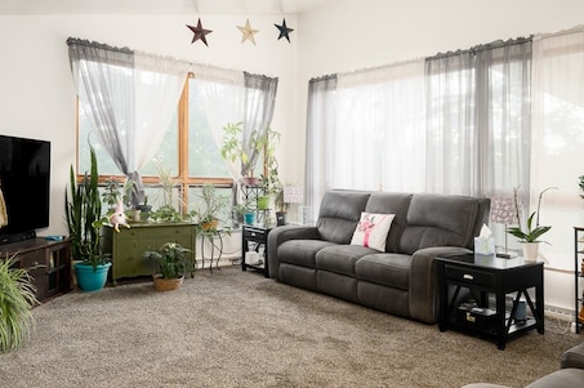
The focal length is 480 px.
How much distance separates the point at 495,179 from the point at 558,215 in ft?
2.03

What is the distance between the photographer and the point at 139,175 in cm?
558

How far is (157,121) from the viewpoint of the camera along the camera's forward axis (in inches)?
224

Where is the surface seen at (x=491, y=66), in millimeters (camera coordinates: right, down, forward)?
(1814, -1153, 4299)

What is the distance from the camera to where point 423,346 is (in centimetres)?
312

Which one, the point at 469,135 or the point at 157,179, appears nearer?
the point at 469,135

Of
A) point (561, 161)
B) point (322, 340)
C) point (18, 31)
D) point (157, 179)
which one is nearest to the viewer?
point (322, 340)

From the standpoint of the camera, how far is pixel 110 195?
5086 millimetres

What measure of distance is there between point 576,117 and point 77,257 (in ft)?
15.6

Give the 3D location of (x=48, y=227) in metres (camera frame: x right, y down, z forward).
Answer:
(-2.41, 0.34, 4.95)

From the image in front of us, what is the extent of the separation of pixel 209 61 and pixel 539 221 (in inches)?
167

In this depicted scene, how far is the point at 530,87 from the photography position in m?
4.02

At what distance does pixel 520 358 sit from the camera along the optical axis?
2.87m

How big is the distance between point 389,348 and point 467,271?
0.80 metres

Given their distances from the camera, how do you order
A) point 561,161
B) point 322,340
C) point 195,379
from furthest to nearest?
point 561,161, point 322,340, point 195,379

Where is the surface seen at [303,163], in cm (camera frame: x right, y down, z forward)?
(17, -42, 666)

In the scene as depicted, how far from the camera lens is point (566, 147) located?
3.82 m

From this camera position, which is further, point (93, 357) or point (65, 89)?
point (65, 89)

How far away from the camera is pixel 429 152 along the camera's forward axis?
481 cm

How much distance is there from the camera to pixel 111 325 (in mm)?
3690

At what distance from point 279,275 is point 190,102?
2479 millimetres

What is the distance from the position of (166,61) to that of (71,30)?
1.02 meters

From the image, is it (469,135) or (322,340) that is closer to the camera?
(322,340)
